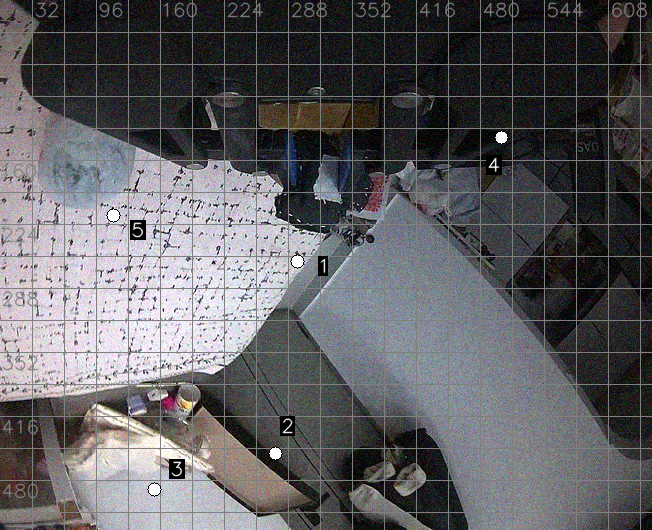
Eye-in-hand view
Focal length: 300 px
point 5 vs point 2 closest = point 5
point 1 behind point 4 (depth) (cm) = 45.0
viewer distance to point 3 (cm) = 63.5
